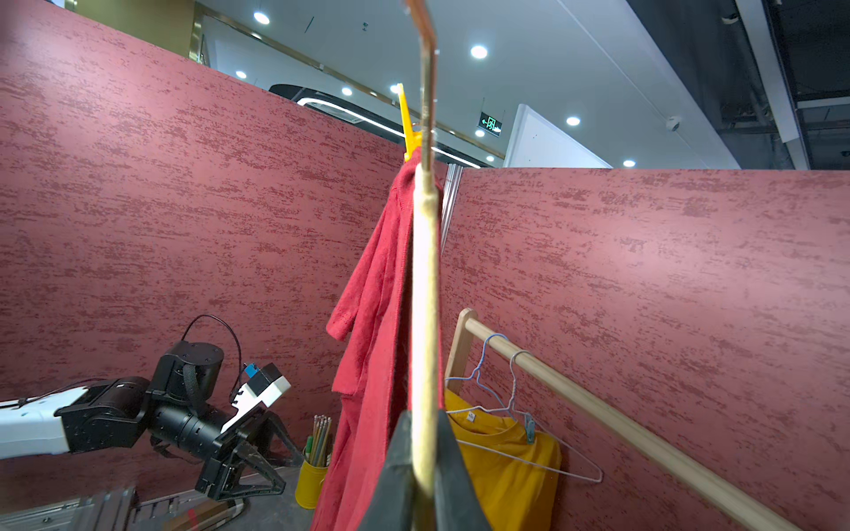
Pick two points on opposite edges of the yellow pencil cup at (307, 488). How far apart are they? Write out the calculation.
True size ≈ 10.8 cm
Opposite edges: (302, 506), (314, 467)
Size in the image = √((314 − 302)² + (506 − 467)²) = 41 px
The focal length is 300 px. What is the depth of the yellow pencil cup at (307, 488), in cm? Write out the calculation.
Depth = focal length × true size ÷ size in the image = 300 × 10.8 ÷ 41 = 79.0 cm
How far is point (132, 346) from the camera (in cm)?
65.3
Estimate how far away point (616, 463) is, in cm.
54.7
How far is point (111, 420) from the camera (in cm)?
37.2
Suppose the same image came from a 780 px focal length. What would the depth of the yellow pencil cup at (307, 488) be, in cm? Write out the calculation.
Depth = focal length × true size ÷ size in the image = 780 × 10.8 ÷ 41 = 205.5 cm
